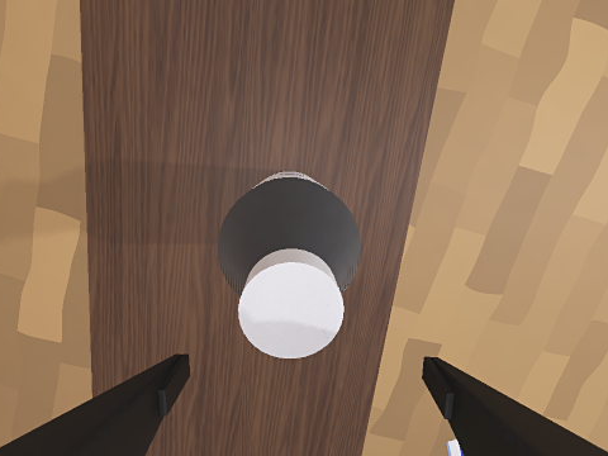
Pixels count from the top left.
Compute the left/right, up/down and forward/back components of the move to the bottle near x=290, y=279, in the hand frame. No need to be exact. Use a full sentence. In gripper coordinates, the offset from the fingertips to the bottle near x=290, y=279 is 0 inches to the left, 1 inch up and 0 inches back.
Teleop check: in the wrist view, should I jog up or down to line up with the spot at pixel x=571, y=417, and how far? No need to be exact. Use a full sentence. In the wrist view, the vertical jog that puts the tool tip in line with the spot at pixel x=571, y=417 is 9 inches down.
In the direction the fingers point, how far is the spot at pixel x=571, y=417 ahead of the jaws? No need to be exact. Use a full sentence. Measured along the approach axis, the fingertips are short of the spot at pixel x=571, y=417 by 9 inches.
